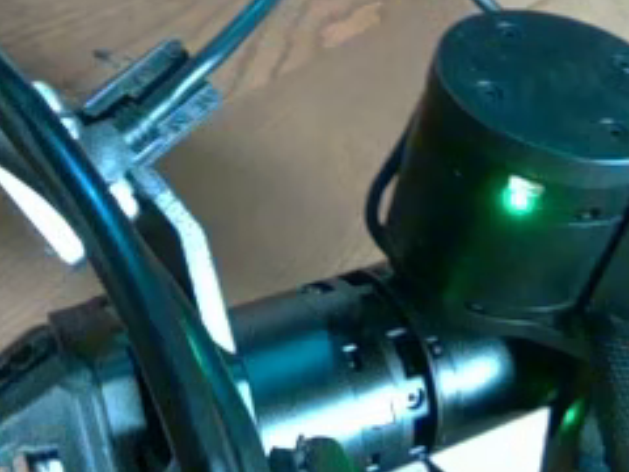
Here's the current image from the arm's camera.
The camera's distance to the point at 538,284 comes out to 19.6 centimeters.
Of the point at 402,211 and the point at 284,98, the shallower in depth is the point at 402,211.
Straight-line distance, the point at 284,98 to the point at 357,171: 8.2 centimeters.
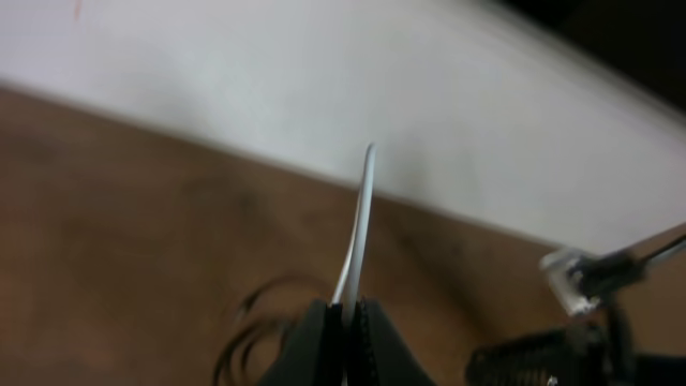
The camera's distance to the point at 417,158 comes out to 63.6 centimeters.
Of the point at 435,268 and the point at 547,60, the shallower in depth is the point at 547,60.
Straight-line distance, the point at 527,369 to the point at 473,178: 47.9 centimeters.
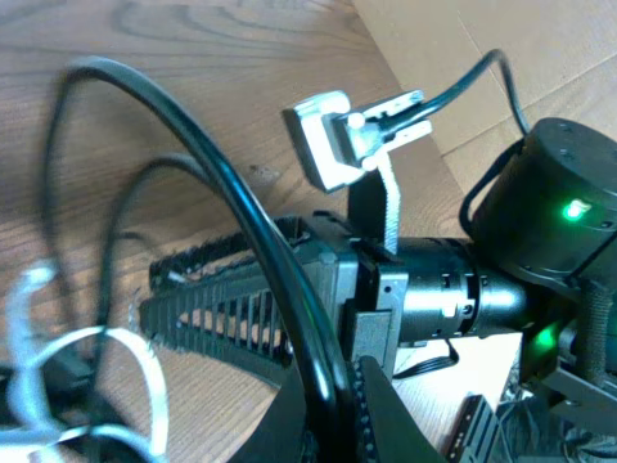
The camera's distance to the point at 381,27 comes out to 84.2 centimeters.
Of the point at 495,292 and the point at 415,436, the shallower in depth is the point at 415,436.
Straight-line distance, the point at 401,175 to the point at 415,436: 70.6 centimeters.
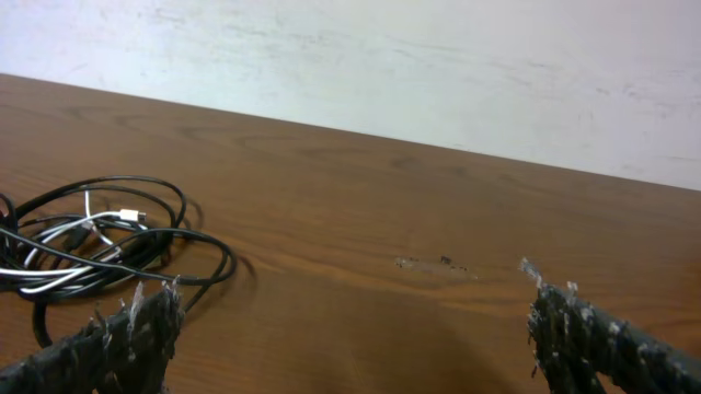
The camera's distance to the point at 294,66 comes out to 57.8 centimeters.
Of the point at 508,175 and the point at 496,334, the shallower in depth is the point at 496,334.
Straight-line distance, the point at 647,82 to the point at 509,92: 18.5 centimeters.
